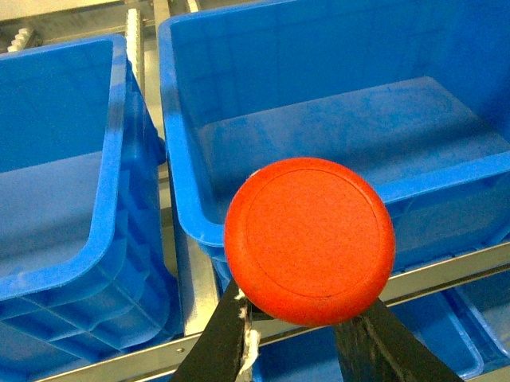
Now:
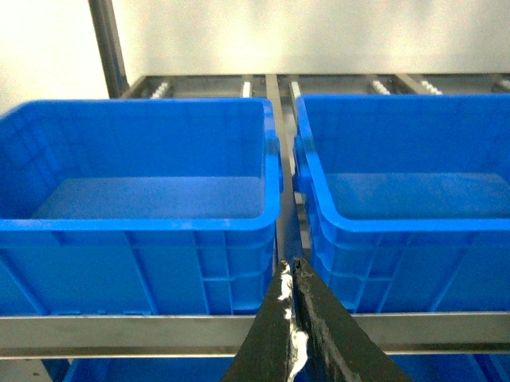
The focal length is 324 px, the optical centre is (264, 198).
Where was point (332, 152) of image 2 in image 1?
[233, 89]
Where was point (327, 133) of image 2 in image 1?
[219, 66]
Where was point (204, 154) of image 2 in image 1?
[65, 128]
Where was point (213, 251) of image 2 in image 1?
[34, 312]
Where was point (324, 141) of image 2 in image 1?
[218, 77]
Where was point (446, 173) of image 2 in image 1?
[375, 86]
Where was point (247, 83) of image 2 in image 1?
[132, 11]
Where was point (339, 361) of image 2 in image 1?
on the gripper
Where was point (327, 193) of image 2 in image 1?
[190, 182]
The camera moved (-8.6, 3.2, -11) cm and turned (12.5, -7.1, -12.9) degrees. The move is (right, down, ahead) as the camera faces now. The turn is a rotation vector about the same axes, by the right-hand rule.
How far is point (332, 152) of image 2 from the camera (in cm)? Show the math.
Match in image 1: (233, 89)
Lens distortion: small
With the camera's turn undone = (233, 89) rotated by (-12.5, 7.1, 12.9) degrees = (290, 163)
Parallax in x = 290 - 332 = -42 px
Pixels from centre = 290 - 264 = 26 px
Depth = (focal length * move right - pixels from centre * move ahead) / parallax = (324 * (-8.6) - 26 * (-11)) / (-42) = (-2786.4 - (-286)) / (-42) = -2500.4 / (-42) = 59.5 cm
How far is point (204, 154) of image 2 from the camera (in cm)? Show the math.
Match in image 1: (65, 128)
Lens distortion: small
With the camera's turn undone = (65, 128) rotated by (-12.5, 7.1, 12.9) degrees = (133, 167)
Parallax in x = 133 - 204 = -71 px
Pixels from centre = 133 - 264 = -131 px
Depth = (focal length * move right - pixels from centre * move ahead) / parallax = (324 * (-8.6) - (-131) * (-11)) / (-71) = (-2786.4 - 1441) / (-71) = -4227.4 / (-71) = 59.5 cm
